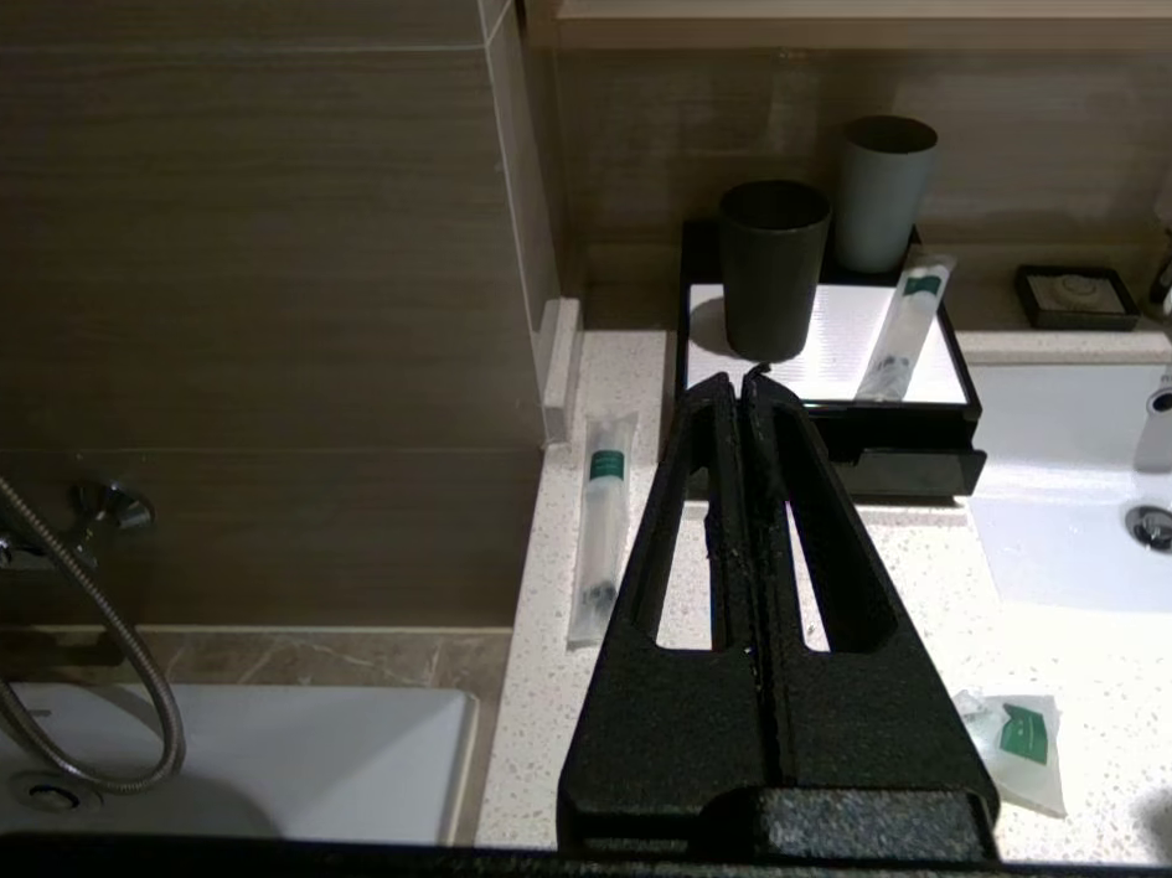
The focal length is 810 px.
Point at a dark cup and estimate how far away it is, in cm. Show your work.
Position in the image: (772, 210)
Opposite edges: (775, 180), (775, 361)
Span in pixels = 361 − 180 = 181 px
True span ≈ 12.6 cm
Distance = focal length × true span ÷ span in pixels = 810 × 12.6 ÷ 181 = 56.4 cm
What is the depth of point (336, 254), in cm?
50.7
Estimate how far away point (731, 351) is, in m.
0.61
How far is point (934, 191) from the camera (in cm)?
73.4
